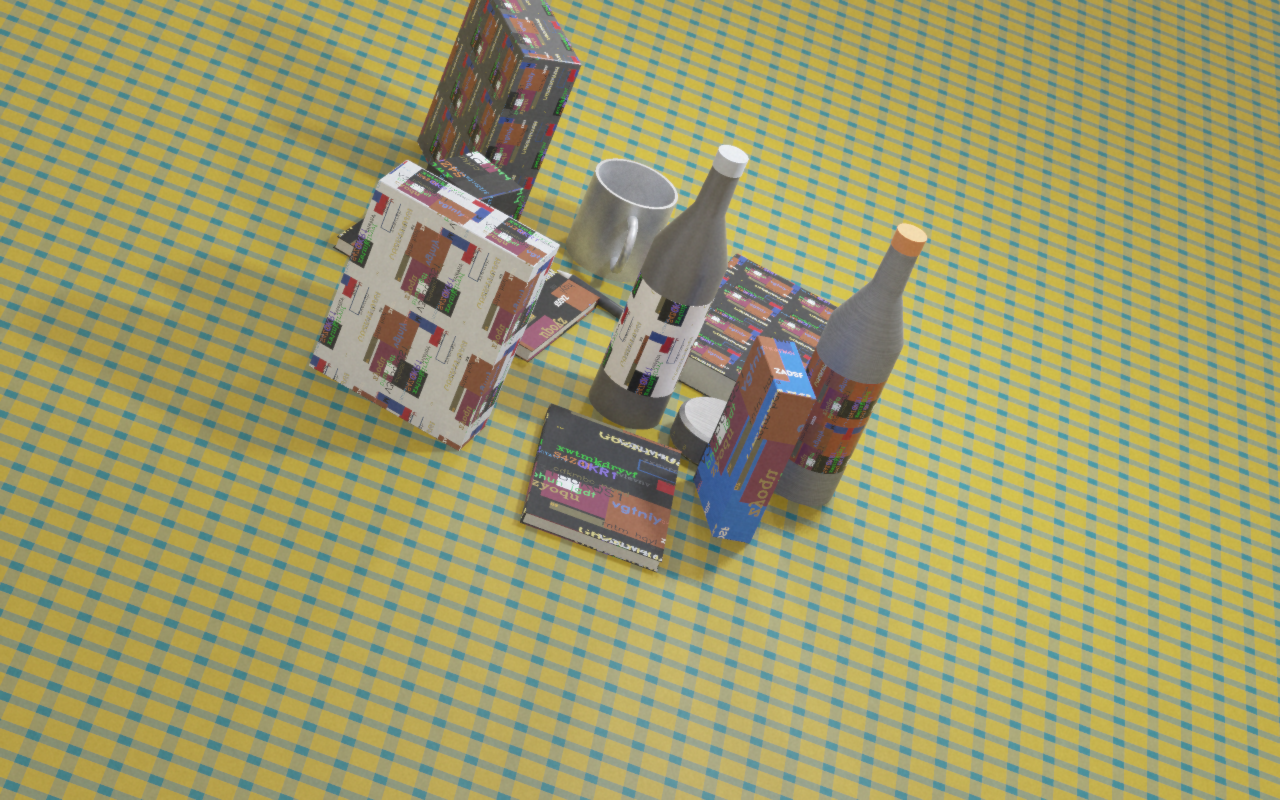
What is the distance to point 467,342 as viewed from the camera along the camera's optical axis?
3662mm

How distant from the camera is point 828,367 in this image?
3.779 meters

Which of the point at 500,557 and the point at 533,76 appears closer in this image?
the point at 500,557

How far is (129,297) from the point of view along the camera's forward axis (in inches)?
146.78

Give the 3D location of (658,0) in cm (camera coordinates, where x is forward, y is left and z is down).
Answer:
(465.6, -2.2, -47.1)

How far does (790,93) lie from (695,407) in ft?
2.670

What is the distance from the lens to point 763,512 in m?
3.741

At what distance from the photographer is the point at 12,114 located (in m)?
3.925

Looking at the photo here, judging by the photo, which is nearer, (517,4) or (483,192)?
(483,192)

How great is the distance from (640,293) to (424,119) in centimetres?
52.0

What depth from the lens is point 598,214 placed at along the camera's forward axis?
4.049 metres

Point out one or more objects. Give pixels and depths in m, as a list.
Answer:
- book (602,487): 3.724 m

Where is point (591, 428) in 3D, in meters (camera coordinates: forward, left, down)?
(3.802, 0.047, 0.027)

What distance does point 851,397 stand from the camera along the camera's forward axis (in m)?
3.784

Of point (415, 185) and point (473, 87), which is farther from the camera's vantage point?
point (473, 87)

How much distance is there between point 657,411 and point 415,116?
542mm

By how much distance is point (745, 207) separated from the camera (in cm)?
431.1

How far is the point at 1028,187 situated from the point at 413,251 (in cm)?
116.3
